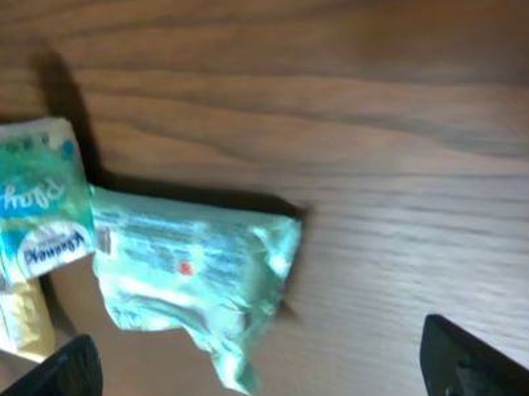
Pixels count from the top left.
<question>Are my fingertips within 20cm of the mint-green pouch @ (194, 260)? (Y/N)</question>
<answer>Y</answer>
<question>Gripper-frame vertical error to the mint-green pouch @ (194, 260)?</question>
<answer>down 2.3cm</answer>
